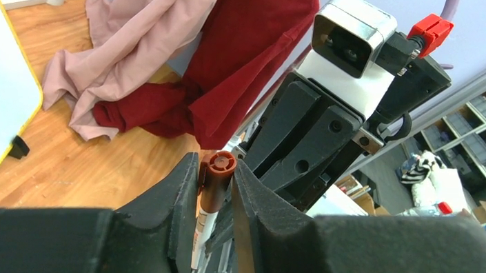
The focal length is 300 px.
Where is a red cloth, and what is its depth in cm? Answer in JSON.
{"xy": [249, 45], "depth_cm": 50.3}
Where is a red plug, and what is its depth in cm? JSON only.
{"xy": [429, 32], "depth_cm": 16.9}
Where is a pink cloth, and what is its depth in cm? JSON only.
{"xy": [132, 38], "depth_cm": 42.9}
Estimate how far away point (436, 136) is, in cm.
473.5
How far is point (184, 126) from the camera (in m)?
0.64
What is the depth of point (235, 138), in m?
0.70
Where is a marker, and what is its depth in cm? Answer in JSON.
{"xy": [218, 176], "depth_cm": 13.2}
